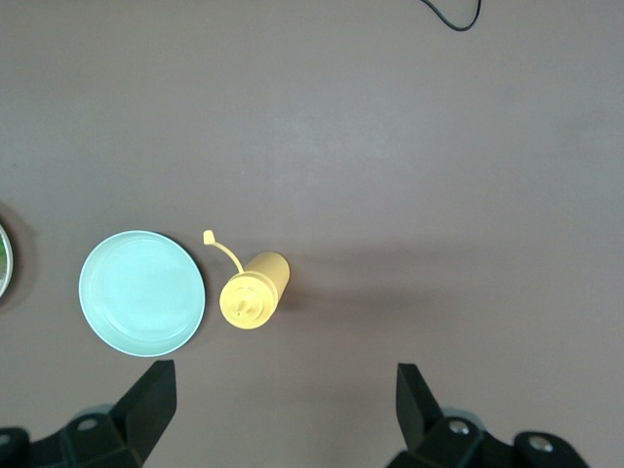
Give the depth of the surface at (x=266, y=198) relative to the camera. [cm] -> 56.9 cm, roughly.
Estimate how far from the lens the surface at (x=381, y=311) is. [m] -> Maybe 0.579 m.
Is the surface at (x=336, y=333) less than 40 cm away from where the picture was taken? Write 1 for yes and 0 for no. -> 0
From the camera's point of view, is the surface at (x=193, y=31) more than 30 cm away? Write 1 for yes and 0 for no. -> 1
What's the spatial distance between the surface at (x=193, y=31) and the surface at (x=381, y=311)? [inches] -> approx 19.7 in
